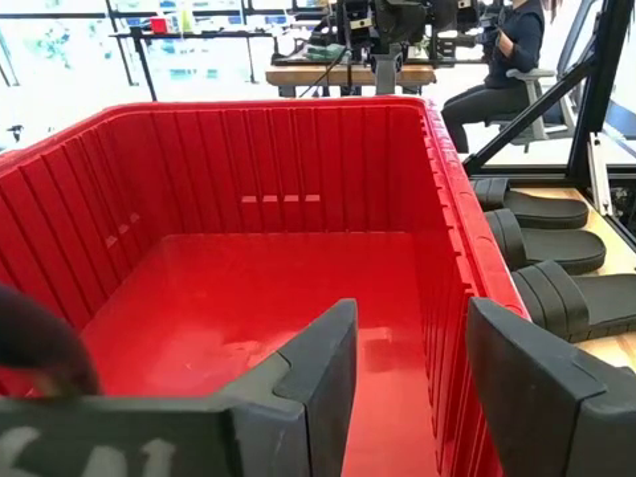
Depth-wise, along the approach, the matte black slide sandal located at <582, 306> lies in front of the fingers by 29 cm.
Compared with the fingertips, the matte black slide sandal located at <582, 306> sits off to the side by 20 cm right.
